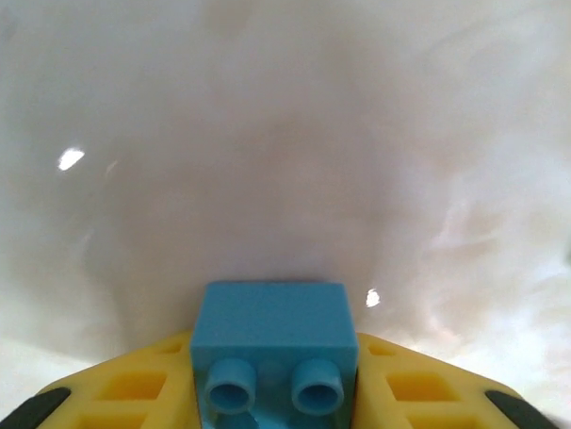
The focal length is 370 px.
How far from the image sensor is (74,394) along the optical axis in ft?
0.198

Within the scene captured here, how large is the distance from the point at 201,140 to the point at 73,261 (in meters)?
0.039

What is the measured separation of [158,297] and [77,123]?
1.65 inches

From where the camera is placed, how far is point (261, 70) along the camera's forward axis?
0.068m

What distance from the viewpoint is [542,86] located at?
3.01 inches

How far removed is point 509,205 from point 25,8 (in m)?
0.104

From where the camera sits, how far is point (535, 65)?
7.4cm

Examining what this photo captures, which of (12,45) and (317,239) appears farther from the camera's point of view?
(317,239)

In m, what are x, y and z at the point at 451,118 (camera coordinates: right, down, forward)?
(0.034, -0.020, 0.077)

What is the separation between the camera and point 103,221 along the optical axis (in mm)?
76

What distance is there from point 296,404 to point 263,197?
0.040 metres

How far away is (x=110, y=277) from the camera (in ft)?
0.269

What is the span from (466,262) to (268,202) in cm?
5.3

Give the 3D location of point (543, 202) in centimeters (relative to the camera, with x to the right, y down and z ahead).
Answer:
(6.1, -0.3, 8.9)

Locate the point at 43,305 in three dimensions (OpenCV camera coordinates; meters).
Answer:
(-0.056, 0.021, 0.083)

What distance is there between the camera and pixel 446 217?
0.285 ft

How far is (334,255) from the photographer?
8.7 cm

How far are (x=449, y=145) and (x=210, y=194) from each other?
5.2cm

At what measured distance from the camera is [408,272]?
0.092 m
